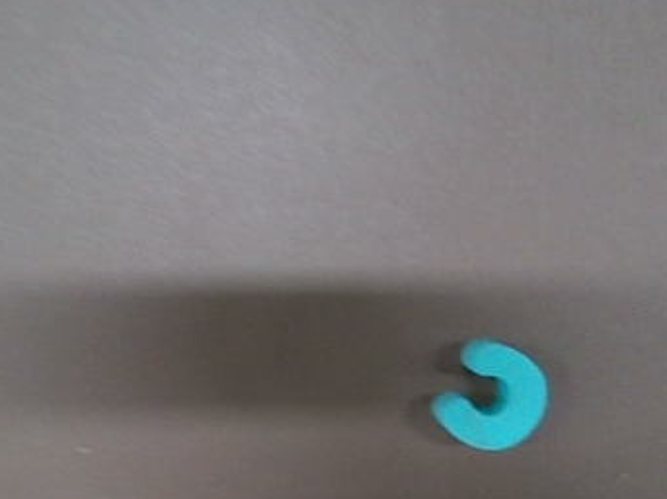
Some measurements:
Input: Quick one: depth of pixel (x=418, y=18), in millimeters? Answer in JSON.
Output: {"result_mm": 175}
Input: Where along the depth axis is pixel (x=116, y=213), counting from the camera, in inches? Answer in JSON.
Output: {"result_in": 6.7}
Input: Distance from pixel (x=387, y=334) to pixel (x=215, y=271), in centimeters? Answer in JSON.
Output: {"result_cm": 4.2}
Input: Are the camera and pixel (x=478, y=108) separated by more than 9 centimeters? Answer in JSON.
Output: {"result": true}
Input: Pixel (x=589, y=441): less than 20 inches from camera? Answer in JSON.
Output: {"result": true}
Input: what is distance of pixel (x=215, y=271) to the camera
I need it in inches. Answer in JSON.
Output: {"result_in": 6.8}
